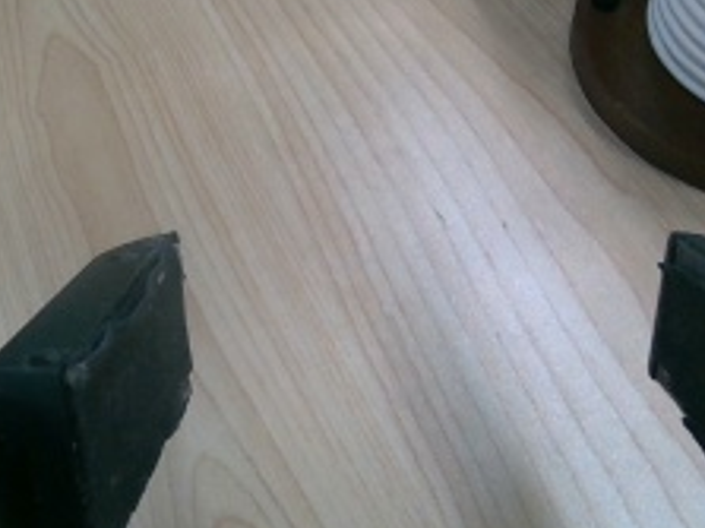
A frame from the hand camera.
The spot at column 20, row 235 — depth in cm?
20.1 cm
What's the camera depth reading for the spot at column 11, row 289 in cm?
19.3 cm
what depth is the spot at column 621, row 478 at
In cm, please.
15.3 cm
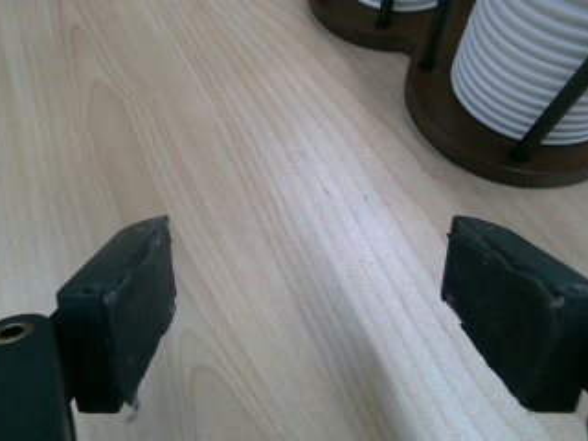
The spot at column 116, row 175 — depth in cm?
19.6 cm
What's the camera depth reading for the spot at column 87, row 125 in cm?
21.2 cm
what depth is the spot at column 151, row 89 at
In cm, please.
22.2 cm
